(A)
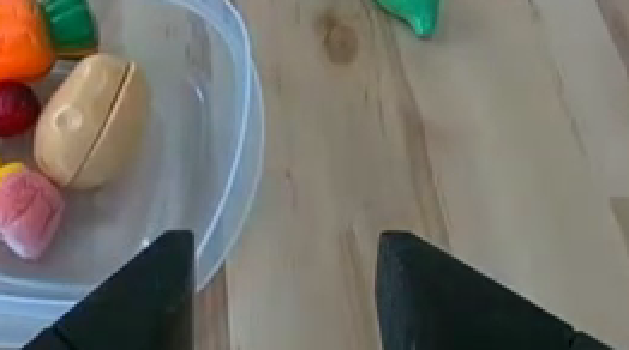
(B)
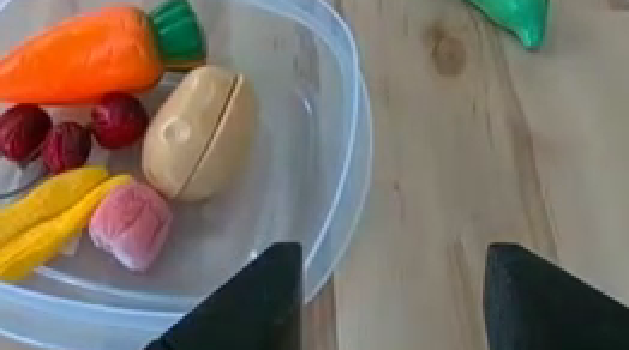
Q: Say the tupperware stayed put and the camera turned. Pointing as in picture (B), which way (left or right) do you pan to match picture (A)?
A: Right
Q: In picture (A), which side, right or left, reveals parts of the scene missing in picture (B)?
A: Right
